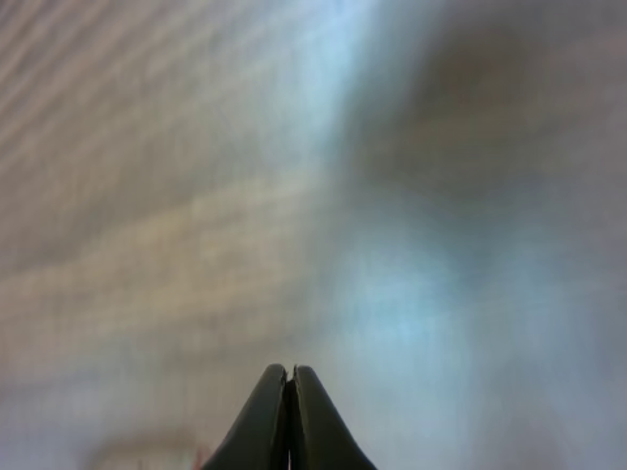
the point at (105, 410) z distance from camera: 27cm
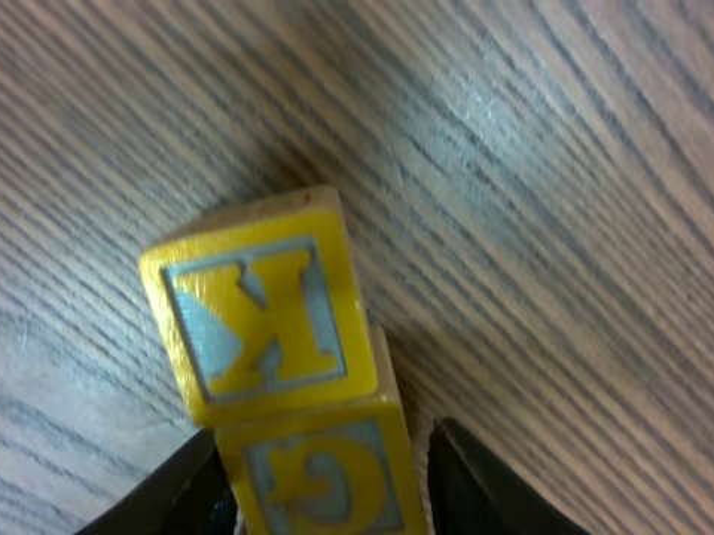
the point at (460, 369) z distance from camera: 11cm
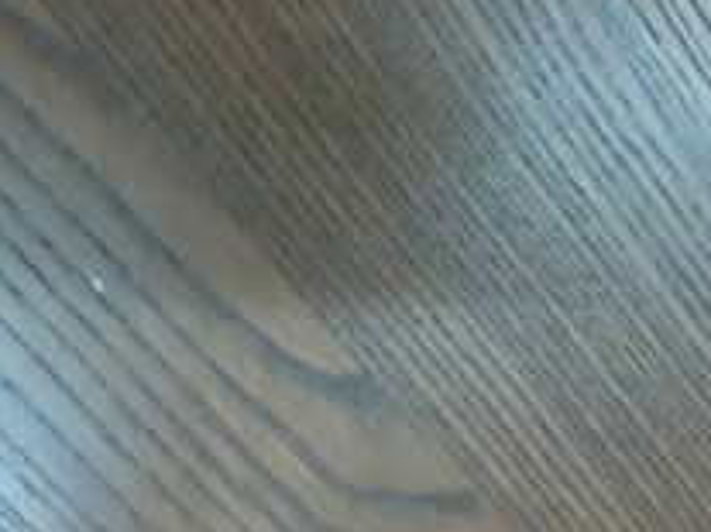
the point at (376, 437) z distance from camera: 25cm
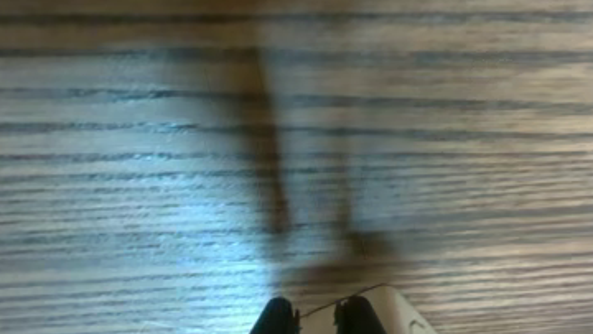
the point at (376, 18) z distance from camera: 7cm
